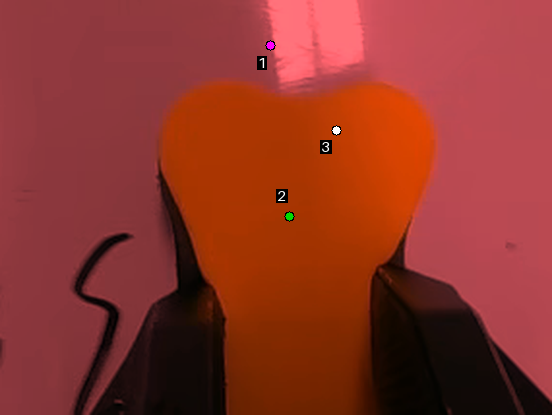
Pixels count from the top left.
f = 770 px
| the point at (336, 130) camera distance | 9.7 cm |
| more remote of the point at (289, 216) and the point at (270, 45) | The point at (270, 45) |
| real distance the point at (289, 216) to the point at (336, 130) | 1.2 cm |
